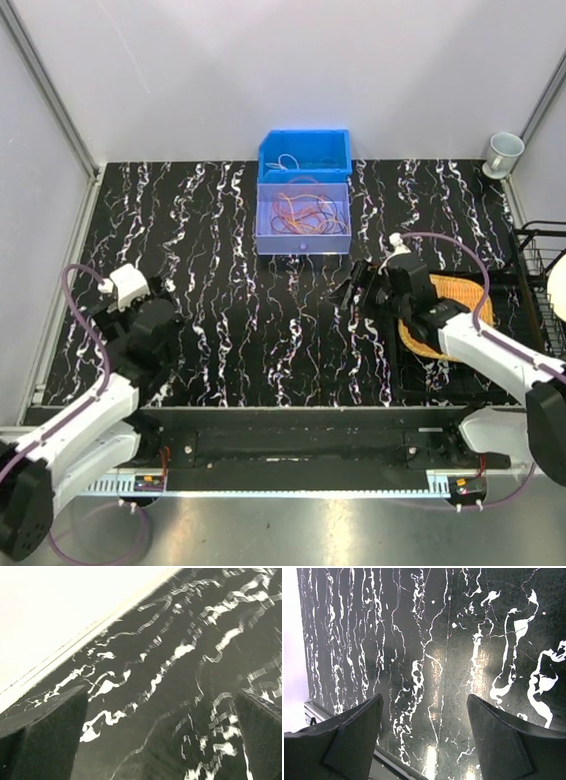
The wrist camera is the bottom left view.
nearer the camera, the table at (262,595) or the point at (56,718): point at (56,718)
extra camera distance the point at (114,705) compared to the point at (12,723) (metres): 0.211
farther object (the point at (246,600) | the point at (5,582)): point at (246,600)
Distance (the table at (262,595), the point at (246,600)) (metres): 0.028
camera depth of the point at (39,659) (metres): 0.358
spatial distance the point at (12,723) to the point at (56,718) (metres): 0.019
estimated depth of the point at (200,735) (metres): 0.274
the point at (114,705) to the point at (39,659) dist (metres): 0.130
